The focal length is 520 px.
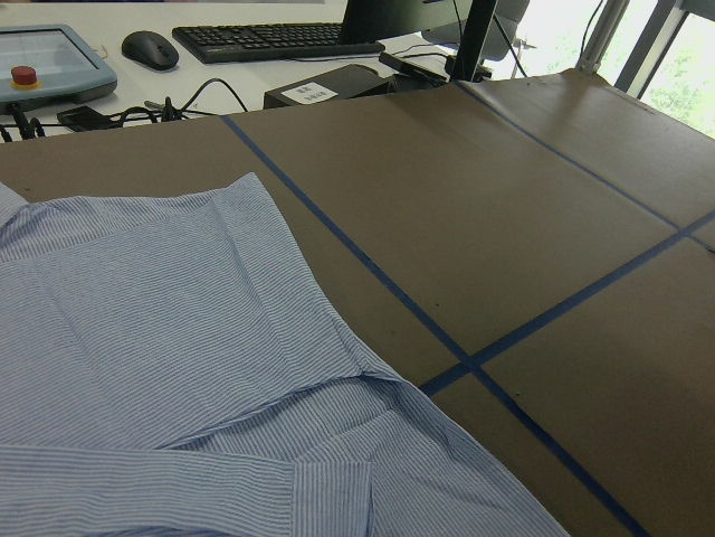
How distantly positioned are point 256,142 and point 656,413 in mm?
451

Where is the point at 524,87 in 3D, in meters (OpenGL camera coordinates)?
(0.292, 0.322, -0.912)

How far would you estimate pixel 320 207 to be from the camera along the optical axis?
0.499 m

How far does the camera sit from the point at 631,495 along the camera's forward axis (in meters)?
0.330

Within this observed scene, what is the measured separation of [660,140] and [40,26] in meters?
1.034

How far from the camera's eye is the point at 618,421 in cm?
37.4

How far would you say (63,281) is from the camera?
14.09 inches

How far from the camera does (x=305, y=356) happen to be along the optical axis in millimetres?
346

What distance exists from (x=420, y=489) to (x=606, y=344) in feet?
0.748

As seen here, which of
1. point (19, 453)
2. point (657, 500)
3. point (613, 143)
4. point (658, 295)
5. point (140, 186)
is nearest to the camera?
point (19, 453)

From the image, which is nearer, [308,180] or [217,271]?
[217,271]

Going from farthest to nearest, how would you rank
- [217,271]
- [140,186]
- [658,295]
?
[658,295] > [140,186] > [217,271]

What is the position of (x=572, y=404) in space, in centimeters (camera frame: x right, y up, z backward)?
(15.6, -9.6, -37.7)

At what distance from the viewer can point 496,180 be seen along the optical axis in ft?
2.029

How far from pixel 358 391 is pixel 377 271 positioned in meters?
0.132

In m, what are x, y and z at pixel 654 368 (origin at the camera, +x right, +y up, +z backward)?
(0.243, -0.080, -0.426)

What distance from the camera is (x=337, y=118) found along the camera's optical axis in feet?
2.152

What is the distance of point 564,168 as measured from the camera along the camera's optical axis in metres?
0.689

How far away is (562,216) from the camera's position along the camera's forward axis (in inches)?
23.12

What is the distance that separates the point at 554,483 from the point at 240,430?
19.7 centimetres

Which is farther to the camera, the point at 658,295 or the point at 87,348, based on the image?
the point at 658,295

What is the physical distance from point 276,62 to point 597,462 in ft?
2.963

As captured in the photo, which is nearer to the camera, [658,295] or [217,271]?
[217,271]
